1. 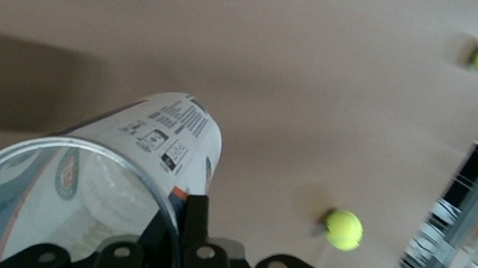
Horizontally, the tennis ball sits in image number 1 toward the right.
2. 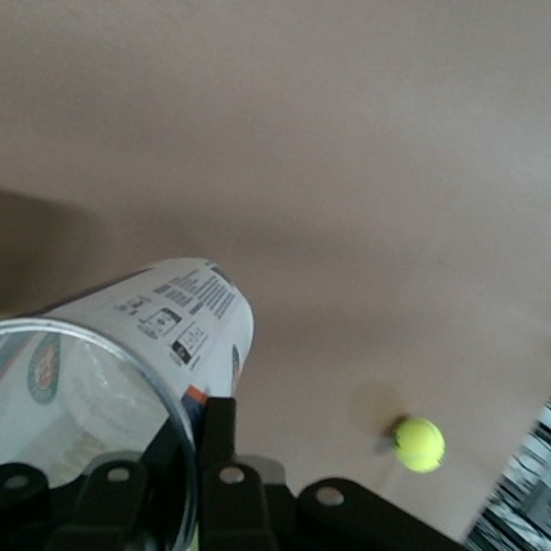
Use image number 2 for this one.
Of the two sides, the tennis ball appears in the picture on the right.
